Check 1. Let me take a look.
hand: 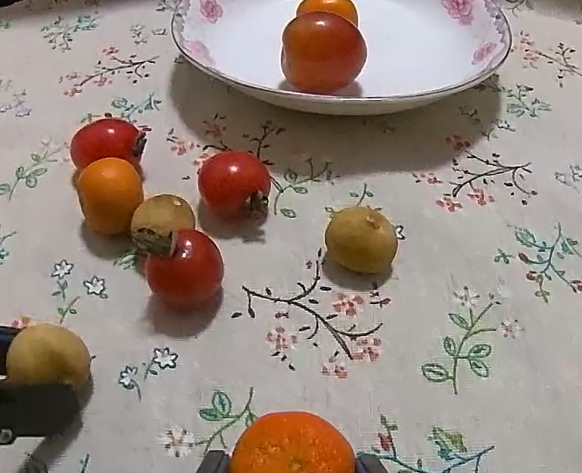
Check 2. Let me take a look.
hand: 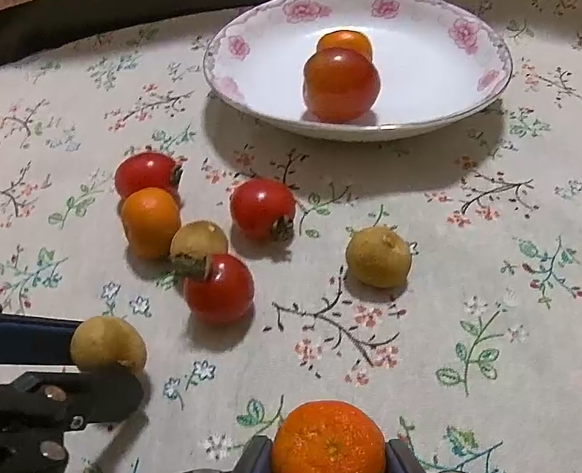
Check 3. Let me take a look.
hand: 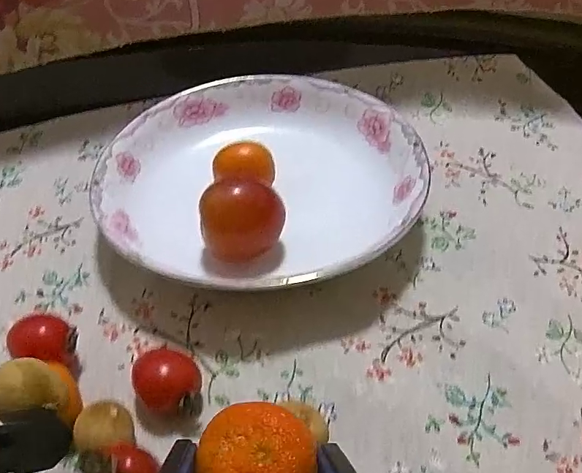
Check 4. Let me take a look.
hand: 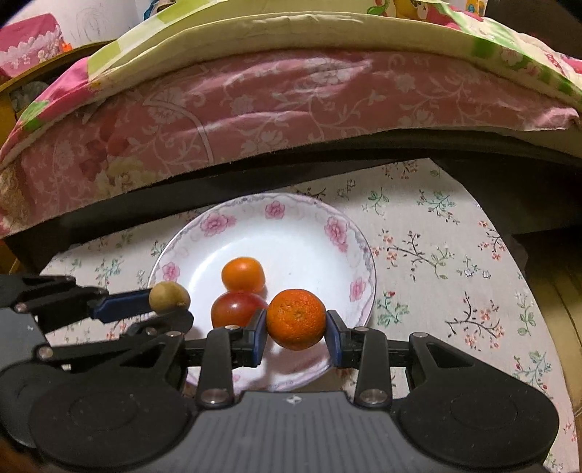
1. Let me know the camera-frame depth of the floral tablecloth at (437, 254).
About 225 mm
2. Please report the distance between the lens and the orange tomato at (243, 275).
About 200 mm
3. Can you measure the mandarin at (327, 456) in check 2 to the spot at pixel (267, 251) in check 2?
About 125 mm
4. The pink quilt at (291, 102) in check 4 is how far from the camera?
About 226 mm
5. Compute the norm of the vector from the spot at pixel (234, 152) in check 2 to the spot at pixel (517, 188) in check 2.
About 152 mm
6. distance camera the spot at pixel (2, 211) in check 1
About 247 mm
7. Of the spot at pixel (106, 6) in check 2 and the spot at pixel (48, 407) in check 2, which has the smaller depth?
The spot at pixel (48, 407) in check 2
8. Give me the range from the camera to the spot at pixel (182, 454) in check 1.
About 172 mm
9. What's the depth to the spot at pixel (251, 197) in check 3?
About 254 mm
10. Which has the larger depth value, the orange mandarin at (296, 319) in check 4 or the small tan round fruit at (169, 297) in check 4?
The small tan round fruit
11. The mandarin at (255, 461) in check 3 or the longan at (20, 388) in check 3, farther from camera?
The longan
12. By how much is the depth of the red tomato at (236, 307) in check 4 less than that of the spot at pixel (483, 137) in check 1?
101 mm
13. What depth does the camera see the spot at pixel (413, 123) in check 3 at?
About 372 mm
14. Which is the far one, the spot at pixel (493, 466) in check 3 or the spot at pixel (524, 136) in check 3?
The spot at pixel (524, 136) in check 3
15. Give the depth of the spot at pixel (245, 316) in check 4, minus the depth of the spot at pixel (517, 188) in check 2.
-78 mm
